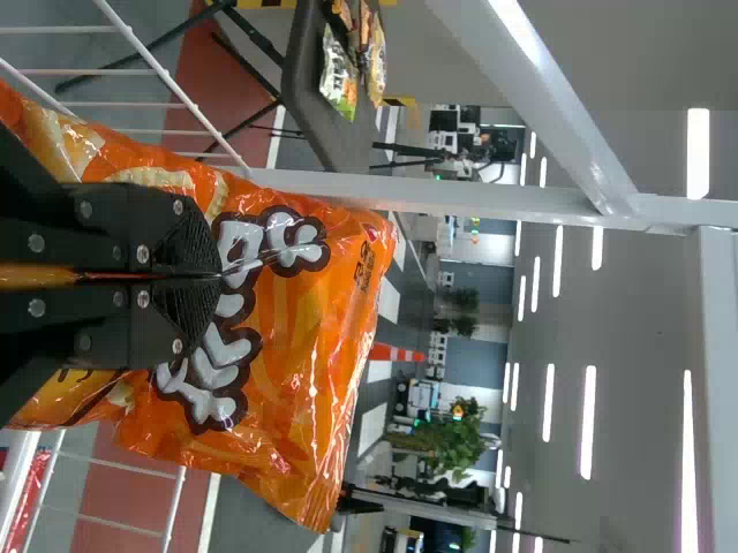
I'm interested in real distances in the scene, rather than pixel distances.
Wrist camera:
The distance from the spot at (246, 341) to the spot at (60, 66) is 151.0cm.
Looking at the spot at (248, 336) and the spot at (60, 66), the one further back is the spot at (60, 66).
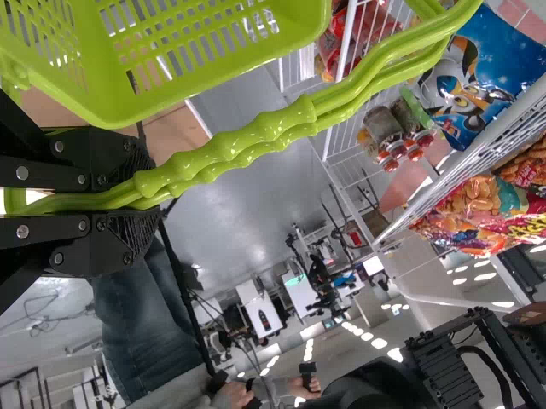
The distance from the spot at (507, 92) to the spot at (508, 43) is 5.7cm.
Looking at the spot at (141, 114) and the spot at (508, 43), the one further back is the spot at (508, 43).
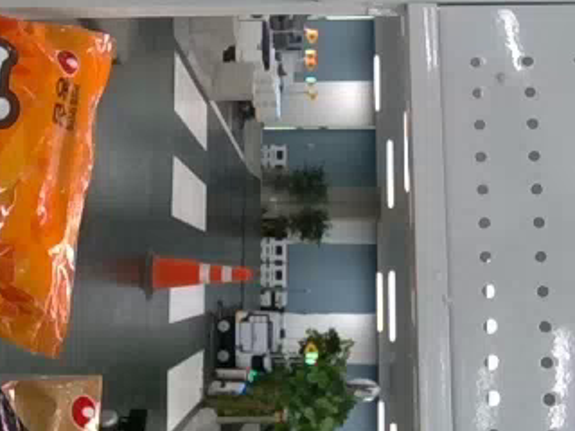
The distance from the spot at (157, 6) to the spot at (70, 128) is 7.3cm.
